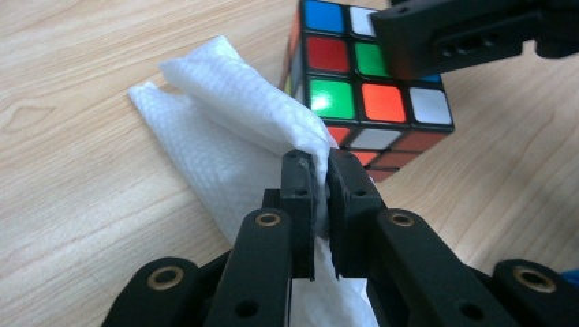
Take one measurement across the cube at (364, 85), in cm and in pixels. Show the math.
True size ≈ 7.1 cm
Edge pixels: (295, 16), (427, 148)
Apparent size = √((427 - 295)² + (148 - 16)²) = 187 px
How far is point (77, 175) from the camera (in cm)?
12.7
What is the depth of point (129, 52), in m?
0.153
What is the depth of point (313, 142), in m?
0.083
